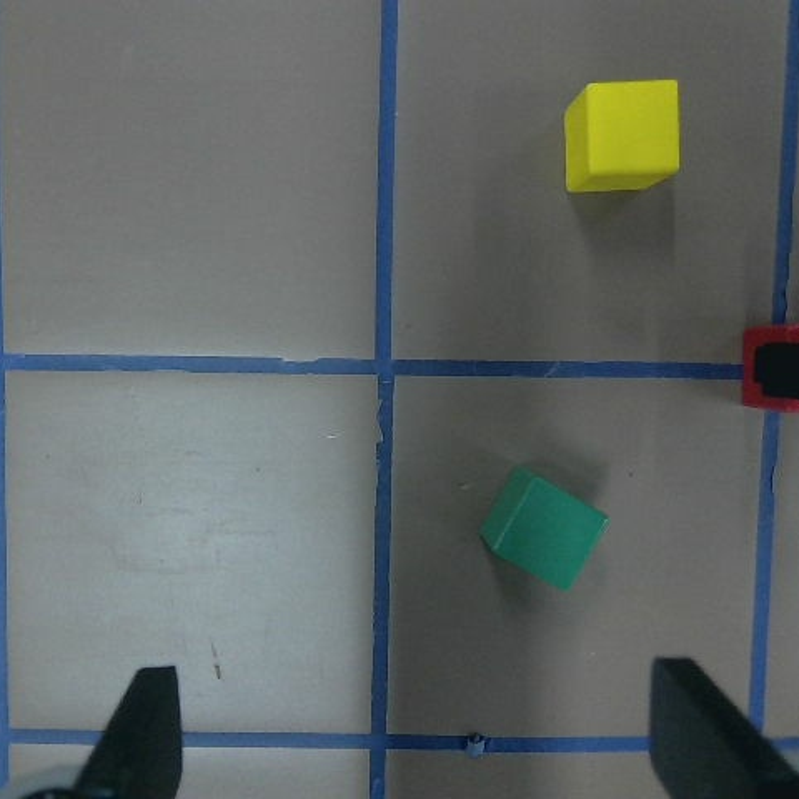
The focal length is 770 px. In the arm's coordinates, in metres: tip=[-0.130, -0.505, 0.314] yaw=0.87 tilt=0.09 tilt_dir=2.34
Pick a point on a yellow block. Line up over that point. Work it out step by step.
Yellow block: pixel (623, 125)
Going straight down, the gripper lands at: (369, 483)
Error right in the picture: about 0.139 m
Error up in the picture: about 0.198 m
Picture right, in the arm's axes = (cos(yaw), sin(yaw)) = (cos(0.87), sin(0.87)) = (0.645, 0.764)
Picture up, in the arm's axes = (-sin(yaw), cos(yaw)) = (-0.764, 0.645)
Move = error right * picture right + error up * picture up = 0.139 * (0.645, 0.764) + 0.198 * (-0.764, 0.645) = (-0.062, 0.234) m
Target = tip + move = (-0.130, -0.505) + (-0.062, 0.234) = (-0.192, -0.271) m
Distance to move = sqrt((-0.062)^2 + 0.234^2) = 0.242 m
Already lined up (within 0.02 m)? 0.242 >= 0.02, so no
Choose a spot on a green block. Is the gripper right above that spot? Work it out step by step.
Green block: pixel (538, 528)
Going straight down, the gripper lands at: (369, 483)
Error right in the picture: about 0.092 m
Error up in the picture: about -0.021 m
Picture right, in the arm's axes = (cos(yaw), sin(yaw)) = (cos(0.87), sin(0.87)) = (0.645, 0.764)
Picture up, in the arm's axes = (-sin(yaw), cos(yaw)) = (-0.764, 0.645)
Move = error right * picture right + error up * picture up = 0.092 * (0.645, 0.764) + (-0.021) * (-0.764, 0.645) = (0.075, 0.057) m
Target = tip + move = (-0.130, -0.505) + (0.075, 0.057) = (-0.055, -0.448) m
Distance to move = sqrt(0.075^2 + 0.057^2) = 0.094 m
Lined up (within 0.02 m)? 0.094 >= 0.02, so no
